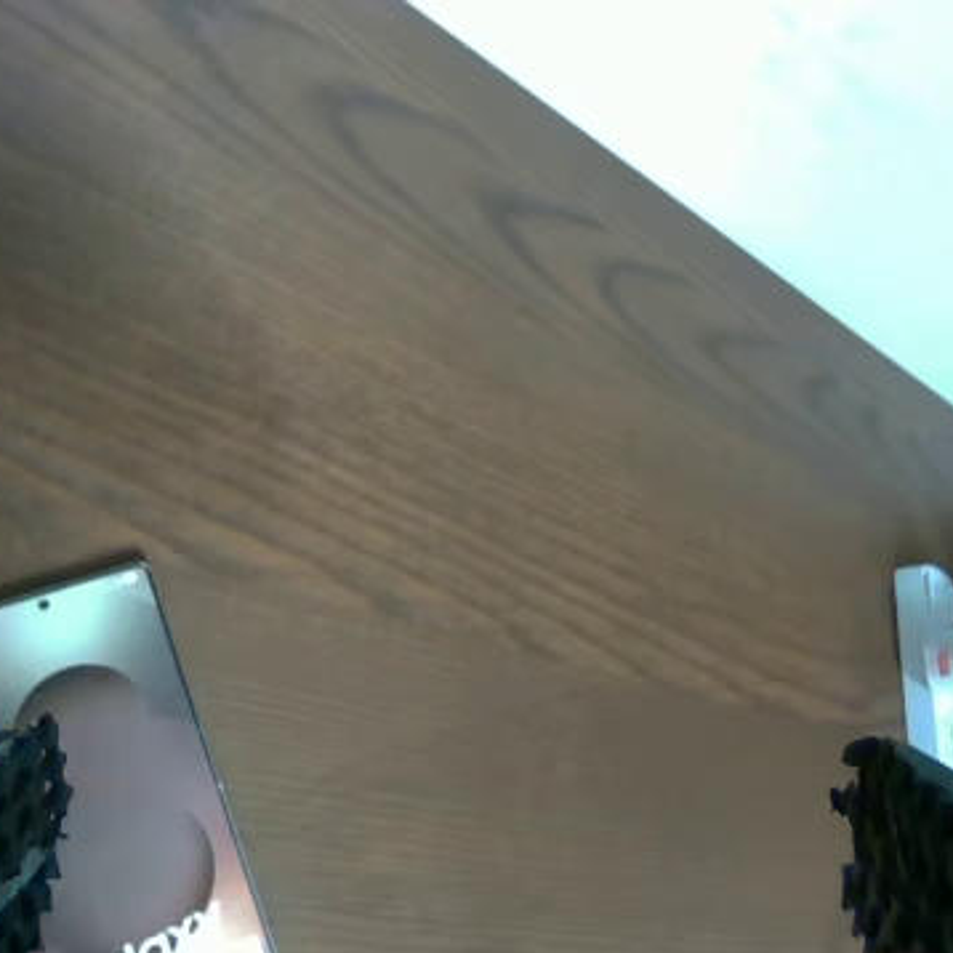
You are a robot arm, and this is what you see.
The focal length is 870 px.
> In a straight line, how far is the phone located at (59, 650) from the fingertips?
259 mm
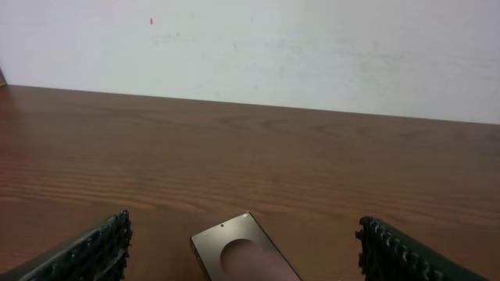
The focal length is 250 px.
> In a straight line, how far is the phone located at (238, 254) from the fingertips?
195 mm
